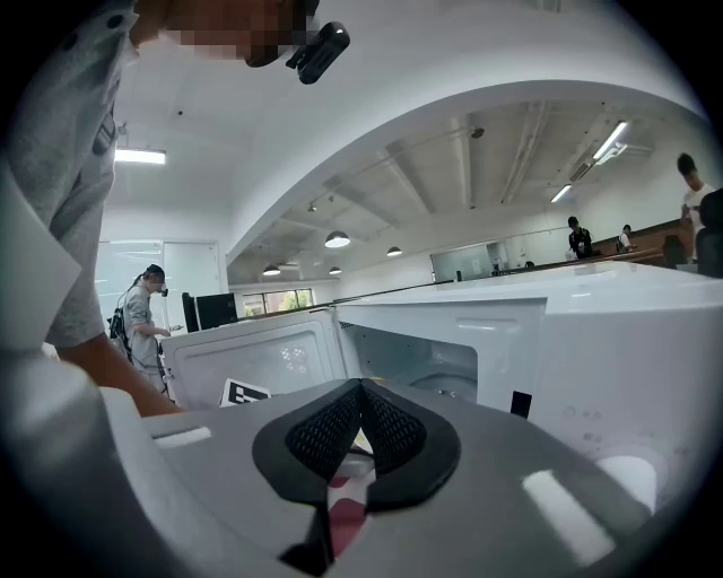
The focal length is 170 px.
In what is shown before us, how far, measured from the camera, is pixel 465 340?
4.06 inches

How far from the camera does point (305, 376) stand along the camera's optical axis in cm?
31.3

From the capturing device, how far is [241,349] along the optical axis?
265mm

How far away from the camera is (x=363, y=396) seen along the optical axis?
94mm

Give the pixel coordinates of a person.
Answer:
[138, 316]

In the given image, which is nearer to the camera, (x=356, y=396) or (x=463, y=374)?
(x=356, y=396)

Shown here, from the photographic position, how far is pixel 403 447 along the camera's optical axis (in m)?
0.062

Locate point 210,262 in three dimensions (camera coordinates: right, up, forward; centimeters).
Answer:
(-257.5, 50.1, 233.0)

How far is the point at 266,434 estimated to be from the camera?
4.7 cm

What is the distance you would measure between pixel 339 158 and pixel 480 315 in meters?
1.587

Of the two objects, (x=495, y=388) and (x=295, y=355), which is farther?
(x=295, y=355)

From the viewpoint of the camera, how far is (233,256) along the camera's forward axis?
8.903 ft

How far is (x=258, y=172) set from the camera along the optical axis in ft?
5.890

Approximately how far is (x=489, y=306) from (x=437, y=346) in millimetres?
399

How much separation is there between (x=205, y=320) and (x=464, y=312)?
1602mm

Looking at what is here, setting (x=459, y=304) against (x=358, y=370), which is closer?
(x=459, y=304)

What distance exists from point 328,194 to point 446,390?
152.95 inches

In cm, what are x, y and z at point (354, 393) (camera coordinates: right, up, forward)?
(-0.4, -5.8, 8.9)
